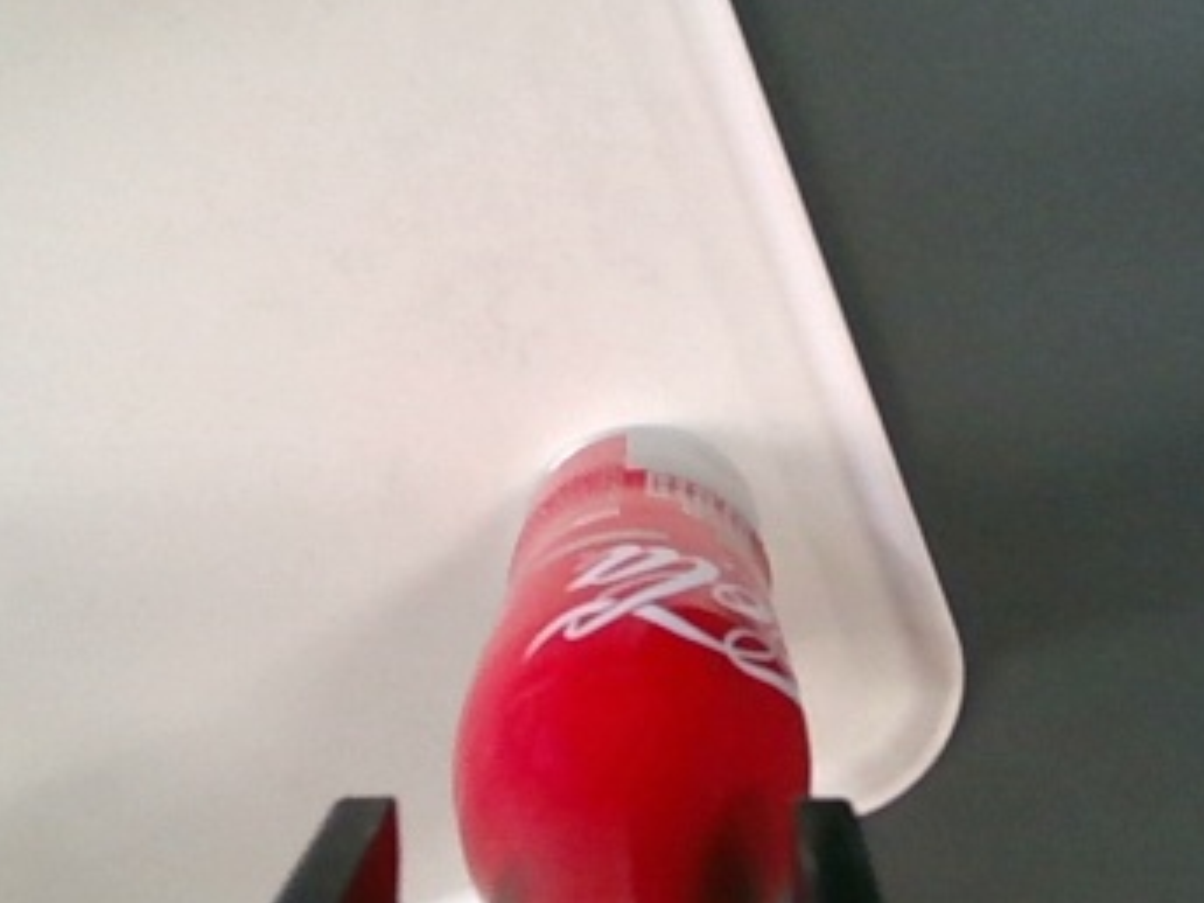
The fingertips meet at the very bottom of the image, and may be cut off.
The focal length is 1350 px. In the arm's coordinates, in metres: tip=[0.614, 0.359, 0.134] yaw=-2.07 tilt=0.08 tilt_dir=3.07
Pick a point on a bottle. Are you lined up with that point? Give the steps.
Bottle: pixel (624, 701)
Going straight down, the gripper lands at: (575, 867)
Gap right in the picture ~ 0.006 m
Gap up in the picture ~ 0.015 m
Picture right, in the arm's axes = (cos(yaw), sin(yaw)) = (cos(-2.07), sin(-2.07)) = (-0.479, -0.878)
Picture up, in the arm's axes = (-sin(yaw), cos(yaw)) = (0.878, -0.479)
Move = gap right * picture right + gap up * picture up = 0.006 * (-0.479, -0.878) + 0.015 * (0.878, -0.479) = (0.010, -0.012) m
Goal = tip + move = (0.614, 0.359) + (0.010, -0.012) = (0.624, 0.347) m
Length of the move = sqrt(0.010**2 + (-0.012)**2) = 0.016 m
Lined up (within 0.02 m)? 0.016 < 0.02, so yes
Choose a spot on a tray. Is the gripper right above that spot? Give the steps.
Tray: pixel (54, 264)
Going straight down, the gripper lands at: (575, 867)
Gap right in the picture ~ -0.109 m
Gap up in the picture ~ 0.059 m
Picture right, in the arm's axes = (cos(yaw), sin(yaw)) = (cos(-2.07), sin(-2.07)) = (-0.479, -0.878)
Picture up, in the arm's axes = (-sin(yaw), cos(yaw)) = (0.878, -0.479)
Move = gap right * picture right + gap up * picture up = -0.109 * (-0.479, -0.878) + 0.059 * (0.878, -0.479) = (0.104, 0.067) m
Goal = tip + move = (0.614, 0.359) + (0.104, 0.067) = (0.718, 0.426) m
Length of the move = sqrt(0.104**2 + 0.067**2) = 0.124 m
Lined up (within 0.02 m)? 0.124 >= 0.02, so no
